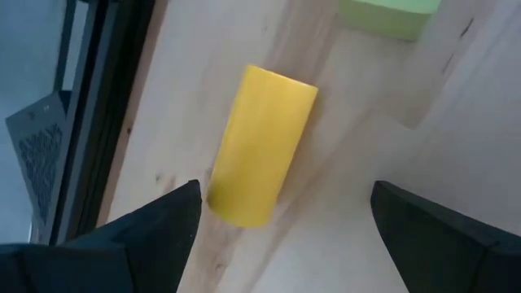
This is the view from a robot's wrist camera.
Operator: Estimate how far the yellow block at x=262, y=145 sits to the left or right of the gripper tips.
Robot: 0.011 m left
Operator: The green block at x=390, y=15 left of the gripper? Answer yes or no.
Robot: no
